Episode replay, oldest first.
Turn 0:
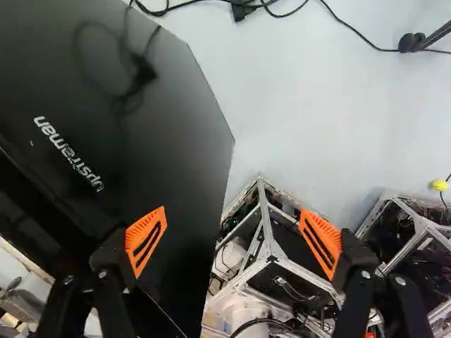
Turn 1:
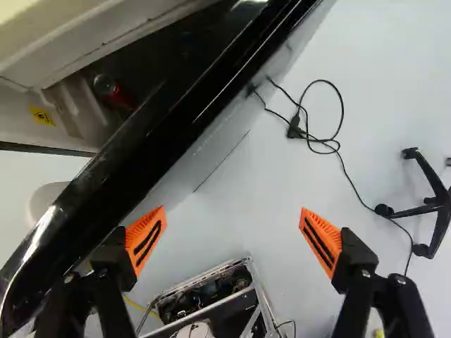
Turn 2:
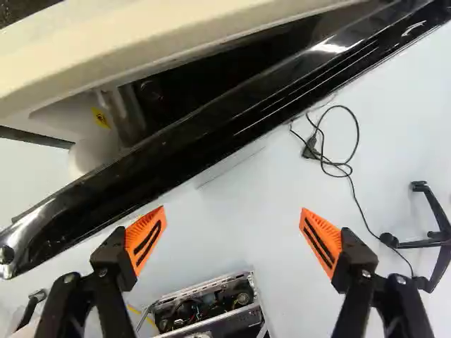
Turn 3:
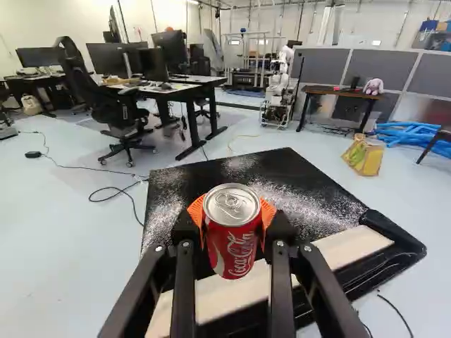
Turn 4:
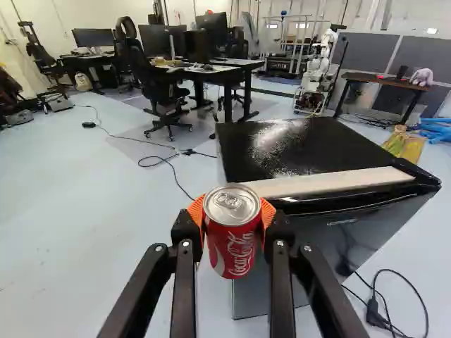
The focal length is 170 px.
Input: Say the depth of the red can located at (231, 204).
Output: Around 0.163m.
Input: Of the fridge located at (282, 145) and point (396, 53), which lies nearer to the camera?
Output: Looks like the fridge located at (282, 145).
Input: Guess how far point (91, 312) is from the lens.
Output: Looks like 0.774m.
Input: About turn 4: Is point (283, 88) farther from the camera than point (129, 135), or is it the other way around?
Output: It would be point (283, 88).
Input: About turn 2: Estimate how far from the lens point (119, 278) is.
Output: 0.108m.
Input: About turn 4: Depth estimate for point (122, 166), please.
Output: Maybe 1.710m.
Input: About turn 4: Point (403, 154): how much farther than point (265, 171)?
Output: 1.298m, approximately.
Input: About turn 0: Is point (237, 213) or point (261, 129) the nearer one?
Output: Closer: point (261, 129)
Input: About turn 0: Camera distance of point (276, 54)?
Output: Somewhere near 0.712m.
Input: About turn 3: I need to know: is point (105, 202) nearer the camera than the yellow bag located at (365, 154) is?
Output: yes
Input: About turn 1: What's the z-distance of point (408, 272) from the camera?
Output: 1.029m or so.
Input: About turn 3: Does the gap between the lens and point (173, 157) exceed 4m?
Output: no
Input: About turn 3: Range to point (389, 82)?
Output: Its depth is about 2.524m.
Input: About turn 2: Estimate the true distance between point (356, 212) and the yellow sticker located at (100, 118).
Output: Around 1.223m.
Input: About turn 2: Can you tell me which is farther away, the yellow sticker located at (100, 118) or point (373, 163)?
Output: point (373, 163)
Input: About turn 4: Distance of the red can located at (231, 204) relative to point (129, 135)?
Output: They're about 2.612m apart.
